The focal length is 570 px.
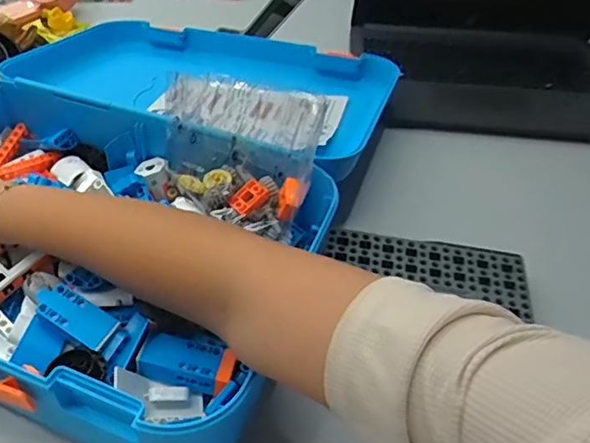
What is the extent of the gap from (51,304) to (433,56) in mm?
644

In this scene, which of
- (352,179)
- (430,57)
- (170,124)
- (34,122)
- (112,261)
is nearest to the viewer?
(112,261)

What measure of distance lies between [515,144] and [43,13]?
0.653 m

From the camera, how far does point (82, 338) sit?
40.6 centimetres

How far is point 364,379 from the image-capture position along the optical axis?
287mm

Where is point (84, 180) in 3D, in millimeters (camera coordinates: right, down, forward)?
(-203, -40, 533)

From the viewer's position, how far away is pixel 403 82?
76.7 cm

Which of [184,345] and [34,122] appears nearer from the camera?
[184,345]

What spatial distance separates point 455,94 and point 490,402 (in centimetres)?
57.2

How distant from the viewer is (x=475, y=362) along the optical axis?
260mm

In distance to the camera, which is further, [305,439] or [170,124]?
[170,124]

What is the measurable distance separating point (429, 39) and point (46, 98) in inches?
21.26

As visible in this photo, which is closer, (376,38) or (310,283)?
(310,283)

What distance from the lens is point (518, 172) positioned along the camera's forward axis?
0.743 metres

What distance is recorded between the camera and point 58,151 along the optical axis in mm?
565

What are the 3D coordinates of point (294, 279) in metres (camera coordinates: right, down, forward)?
(-0.002, 0.033, 0.332)

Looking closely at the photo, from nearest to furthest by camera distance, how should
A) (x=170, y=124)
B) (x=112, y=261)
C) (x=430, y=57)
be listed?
(x=112, y=261)
(x=170, y=124)
(x=430, y=57)

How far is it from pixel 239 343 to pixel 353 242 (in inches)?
8.33

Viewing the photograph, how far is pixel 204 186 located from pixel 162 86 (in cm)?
24.9

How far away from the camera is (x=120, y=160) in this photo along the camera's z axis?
1.817ft

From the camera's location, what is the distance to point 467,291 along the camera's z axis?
1.665 ft

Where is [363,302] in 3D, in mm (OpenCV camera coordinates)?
(34, 43, 307)

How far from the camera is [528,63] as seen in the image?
81.6cm
